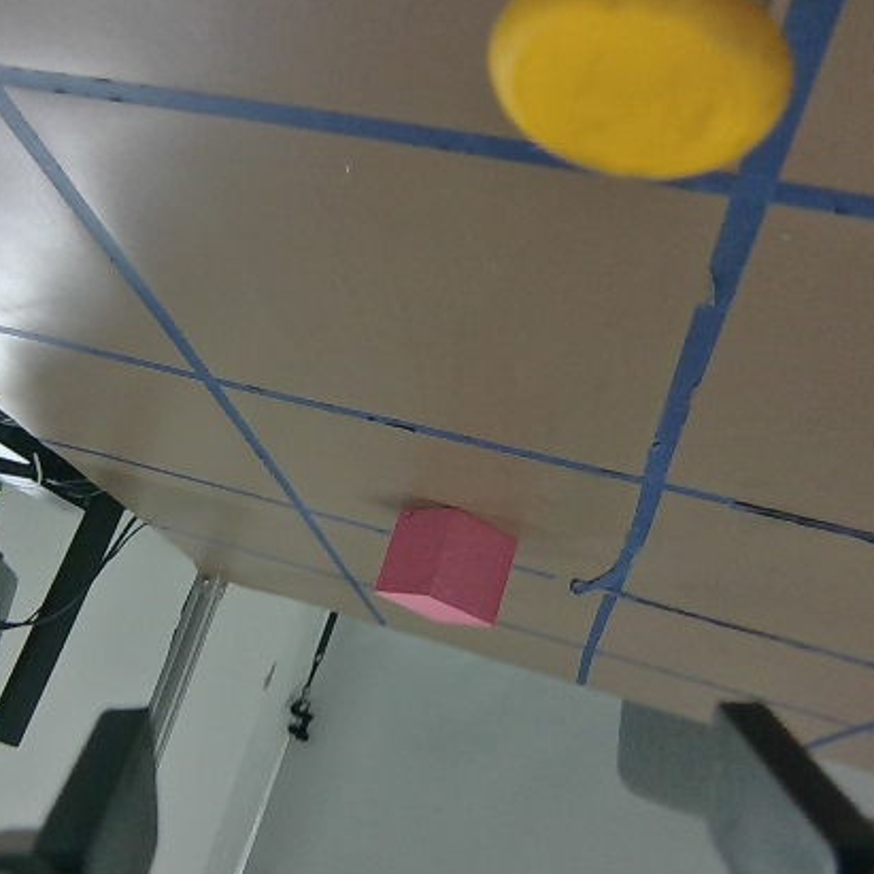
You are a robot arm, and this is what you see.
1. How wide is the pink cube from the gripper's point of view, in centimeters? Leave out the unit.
7.6
